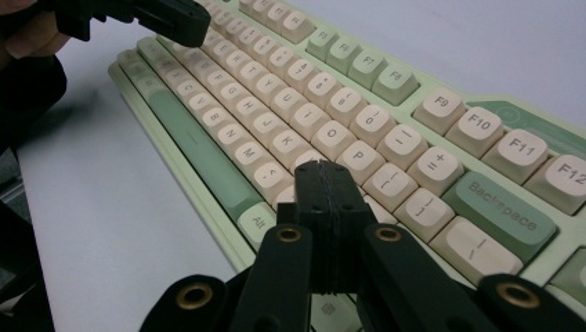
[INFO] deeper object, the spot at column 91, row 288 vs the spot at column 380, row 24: the spot at column 380, row 24
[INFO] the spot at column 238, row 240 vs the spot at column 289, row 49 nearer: the spot at column 238, row 240
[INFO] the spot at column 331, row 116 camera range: 16.1 cm
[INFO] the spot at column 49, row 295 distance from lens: 16.7 cm
